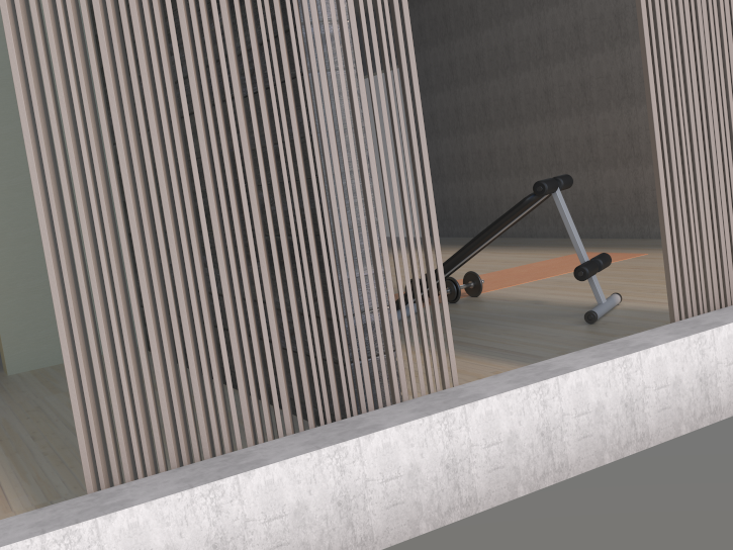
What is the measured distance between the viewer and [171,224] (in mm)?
2274

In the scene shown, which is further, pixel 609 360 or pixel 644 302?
pixel 644 302

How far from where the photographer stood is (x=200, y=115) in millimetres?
2299

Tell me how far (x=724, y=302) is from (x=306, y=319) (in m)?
1.67

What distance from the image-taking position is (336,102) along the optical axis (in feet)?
8.14

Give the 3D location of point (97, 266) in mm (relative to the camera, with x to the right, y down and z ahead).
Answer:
(-660, -21, 2218)

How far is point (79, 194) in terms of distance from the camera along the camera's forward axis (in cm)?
217

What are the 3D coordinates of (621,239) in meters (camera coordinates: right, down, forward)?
(2.23, -0.31, 7.80)

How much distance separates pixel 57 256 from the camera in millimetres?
2177

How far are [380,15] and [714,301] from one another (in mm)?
1645

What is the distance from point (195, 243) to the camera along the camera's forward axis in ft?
7.57

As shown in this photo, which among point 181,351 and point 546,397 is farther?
point 546,397

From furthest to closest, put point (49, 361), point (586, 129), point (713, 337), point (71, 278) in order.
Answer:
point (586, 129) → point (49, 361) → point (713, 337) → point (71, 278)

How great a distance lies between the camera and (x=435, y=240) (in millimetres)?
2656

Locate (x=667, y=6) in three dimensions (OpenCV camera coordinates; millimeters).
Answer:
(1046, -932, 3070)

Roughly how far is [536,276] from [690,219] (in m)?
3.18

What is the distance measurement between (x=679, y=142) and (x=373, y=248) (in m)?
1.29

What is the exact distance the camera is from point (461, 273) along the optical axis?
7062 mm

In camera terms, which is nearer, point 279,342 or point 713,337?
point 279,342

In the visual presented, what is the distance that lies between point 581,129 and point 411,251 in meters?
5.80

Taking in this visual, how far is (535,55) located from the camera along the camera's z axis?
27.4 feet

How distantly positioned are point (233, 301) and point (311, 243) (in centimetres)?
27

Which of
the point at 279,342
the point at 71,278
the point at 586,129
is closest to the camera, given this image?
the point at 71,278
